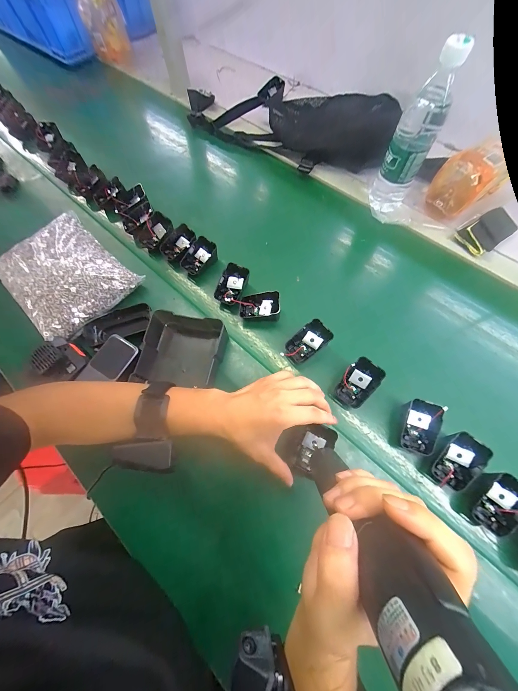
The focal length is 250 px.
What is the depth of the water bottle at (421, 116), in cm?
42.3
